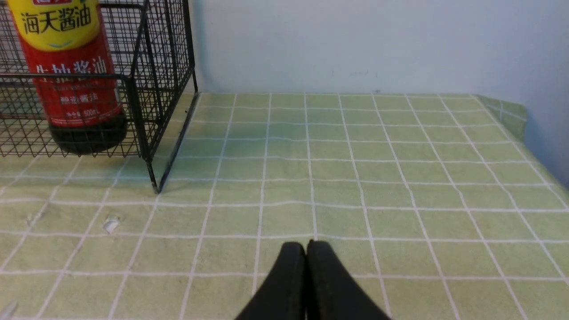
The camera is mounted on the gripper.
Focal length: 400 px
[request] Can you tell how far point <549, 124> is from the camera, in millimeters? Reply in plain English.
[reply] About 636mm from the camera.
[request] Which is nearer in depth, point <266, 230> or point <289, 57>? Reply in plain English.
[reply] Point <266, 230>, it seems.
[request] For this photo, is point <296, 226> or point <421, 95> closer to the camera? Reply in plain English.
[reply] Point <296, 226>, it seems.
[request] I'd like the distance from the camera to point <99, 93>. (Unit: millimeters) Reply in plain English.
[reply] It's roughly 359mm from the lens.
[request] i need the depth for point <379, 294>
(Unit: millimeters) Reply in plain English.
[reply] Around 302mm.
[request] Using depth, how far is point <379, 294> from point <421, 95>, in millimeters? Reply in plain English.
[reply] Roughly 372mm.
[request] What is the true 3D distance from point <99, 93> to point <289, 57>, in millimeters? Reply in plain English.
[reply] Roughly 276mm in a straight line.
